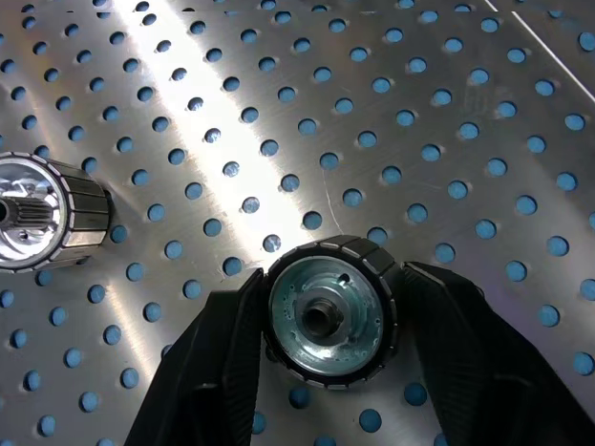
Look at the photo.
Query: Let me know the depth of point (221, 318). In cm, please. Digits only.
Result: 8.1
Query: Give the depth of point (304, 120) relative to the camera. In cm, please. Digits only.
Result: 13.0
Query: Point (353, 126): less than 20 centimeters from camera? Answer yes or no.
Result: Yes
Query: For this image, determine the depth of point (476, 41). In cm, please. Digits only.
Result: 13.0
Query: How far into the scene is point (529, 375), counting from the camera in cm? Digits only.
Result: 6.4
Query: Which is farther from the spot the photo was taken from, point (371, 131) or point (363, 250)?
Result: point (371, 131)
